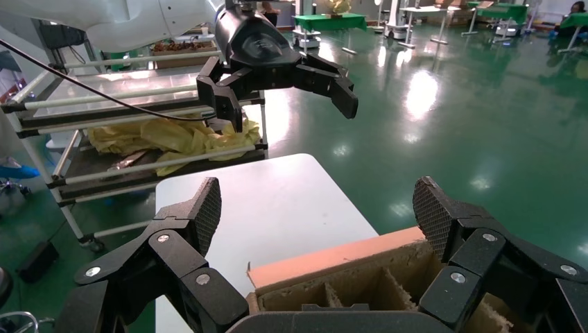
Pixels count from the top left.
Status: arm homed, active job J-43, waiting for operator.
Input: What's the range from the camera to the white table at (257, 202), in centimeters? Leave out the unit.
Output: 96.2
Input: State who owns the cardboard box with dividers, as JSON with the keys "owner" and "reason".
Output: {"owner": null, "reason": "The photo can't show who owns the box."}
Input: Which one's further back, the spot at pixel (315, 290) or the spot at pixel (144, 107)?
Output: spot at pixel (144, 107)
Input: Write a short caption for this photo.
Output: Robot grippers over a divided cardboard box
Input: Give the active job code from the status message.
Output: J-43
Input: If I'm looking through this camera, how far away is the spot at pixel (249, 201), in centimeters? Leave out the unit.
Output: 96.6
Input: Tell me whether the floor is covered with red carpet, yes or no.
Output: No, it's a shiny green floor.
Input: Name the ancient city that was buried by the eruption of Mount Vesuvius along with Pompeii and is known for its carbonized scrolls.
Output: Herculaneum
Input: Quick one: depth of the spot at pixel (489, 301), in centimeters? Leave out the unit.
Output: 41.8
